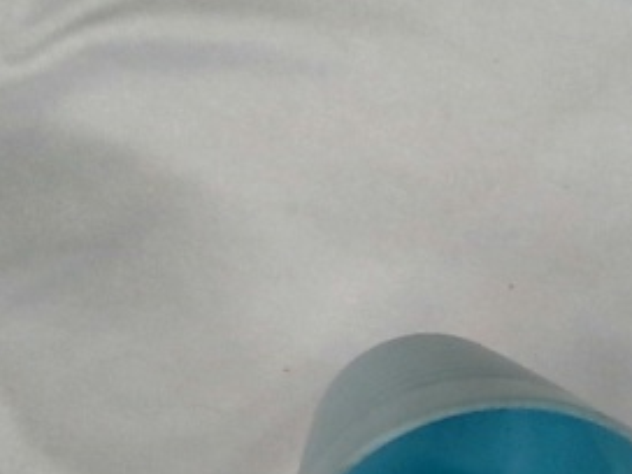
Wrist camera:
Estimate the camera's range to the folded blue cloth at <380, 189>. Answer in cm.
This photo doesn't show any folded blue cloth.
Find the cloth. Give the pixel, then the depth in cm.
<286, 166>, 36.9 cm
